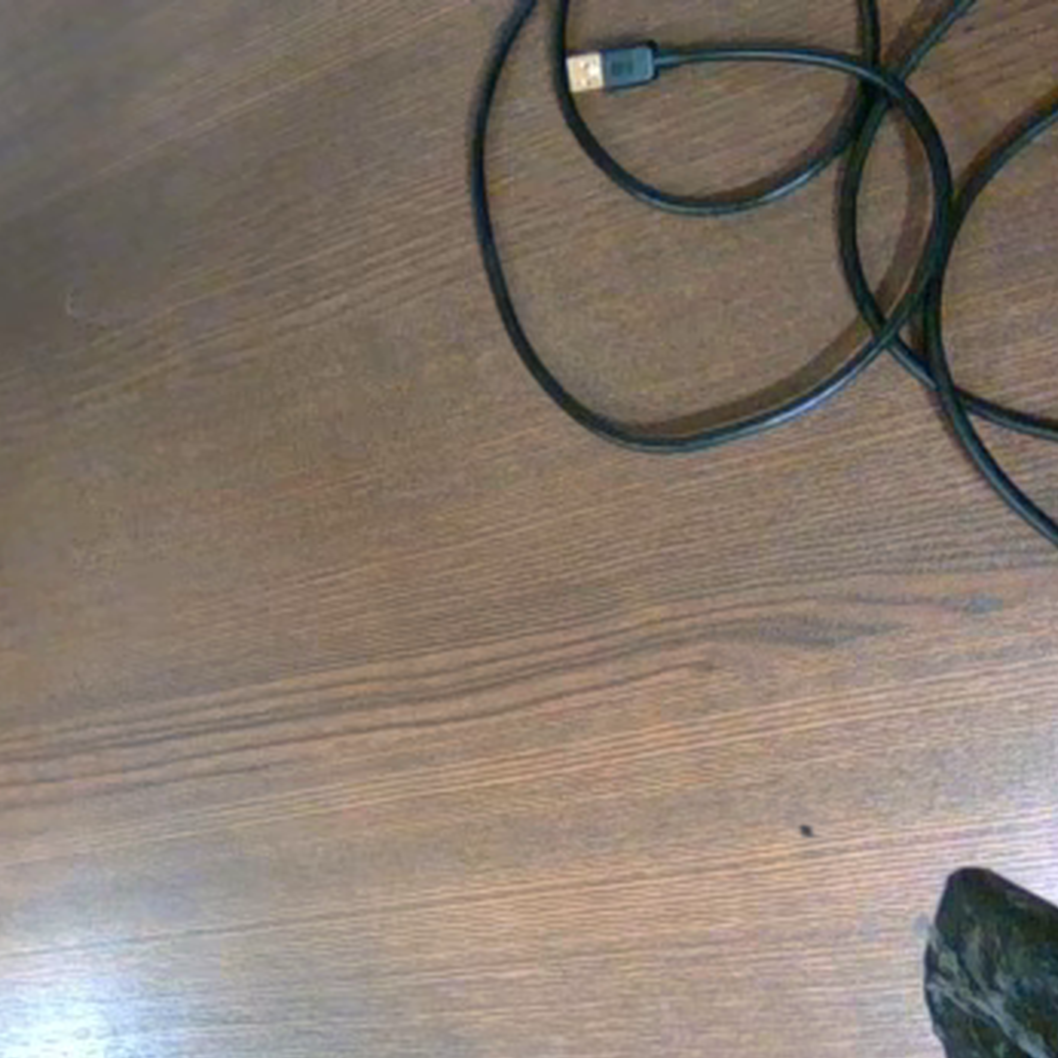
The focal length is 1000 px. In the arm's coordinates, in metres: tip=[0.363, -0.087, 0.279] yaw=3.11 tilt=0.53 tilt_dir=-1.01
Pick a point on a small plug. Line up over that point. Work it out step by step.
Small plug: at (603, 71)
Where the gripper would land: (700, 644)
Offset right in the image ≈ -0.035 m
Offset up in the image ≈ 0.213 m
Image right, in the arm's axes = (cos(yaw), sin(yaw)) = (cos(3.11), sin(3.11)) = (-1.000, 0.032)
Image up, in the arm's axes = (-sin(yaw), cos(yaw)) = (-0.032, -1.000)
Move = offset right × image right + offset up × image up = -0.035 × (-1.000, 0.032) + 0.213 × (-0.032, -1.000) = (0.028, -0.214) m
Goal = tip + move = (0.363, -0.087) + (0.028, -0.214) = (0.391, -0.301) m
Distance to move = √(0.028² + (-0.214)²) = 0.216 m
Already lined up (within 0.02 m)? 0.216 ≥ 0.02, so no
